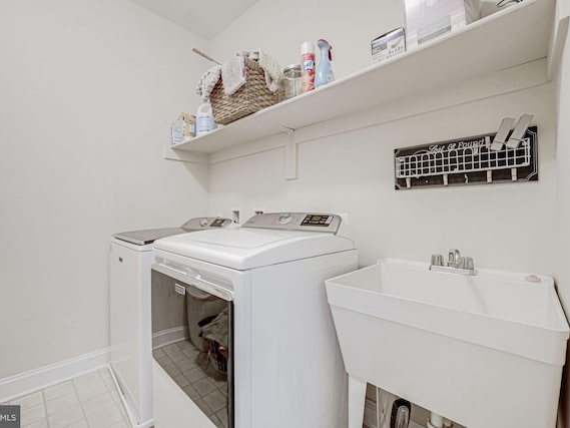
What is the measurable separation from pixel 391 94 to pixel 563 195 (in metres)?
0.77

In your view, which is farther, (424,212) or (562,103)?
(424,212)

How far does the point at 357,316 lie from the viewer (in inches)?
37.8

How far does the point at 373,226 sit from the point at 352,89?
690 mm

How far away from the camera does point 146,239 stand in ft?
4.77

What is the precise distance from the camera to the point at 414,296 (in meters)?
1.20

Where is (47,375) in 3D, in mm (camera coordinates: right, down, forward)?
(-1573, 1066, 1685)

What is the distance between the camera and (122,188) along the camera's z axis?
202 centimetres

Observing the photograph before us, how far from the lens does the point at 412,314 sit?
833mm

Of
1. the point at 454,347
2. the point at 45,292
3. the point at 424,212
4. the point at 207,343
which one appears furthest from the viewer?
the point at 45,292

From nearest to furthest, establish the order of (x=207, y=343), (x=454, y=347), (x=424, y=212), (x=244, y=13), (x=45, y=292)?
(x=454, y=347) → (x=207, y=343) → (x=424, y=212) → (x=45, y=292) → (x=244, y=13)

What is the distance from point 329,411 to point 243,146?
181 centimetres

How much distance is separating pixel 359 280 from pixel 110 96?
2.17 metres

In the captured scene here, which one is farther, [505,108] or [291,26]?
[291,26]

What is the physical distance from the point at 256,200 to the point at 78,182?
1274 millimetres

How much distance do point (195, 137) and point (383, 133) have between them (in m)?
1.33

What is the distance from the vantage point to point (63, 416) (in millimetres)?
1440

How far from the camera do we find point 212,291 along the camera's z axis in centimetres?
92

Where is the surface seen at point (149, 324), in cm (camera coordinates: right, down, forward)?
(-73, 59, 140)

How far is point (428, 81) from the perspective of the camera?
1176 millimetres

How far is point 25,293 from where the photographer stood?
1.63 meters

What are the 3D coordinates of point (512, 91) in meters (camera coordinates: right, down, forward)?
(0.87, -0.47, 1.08)

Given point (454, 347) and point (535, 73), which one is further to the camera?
point (535, 73)
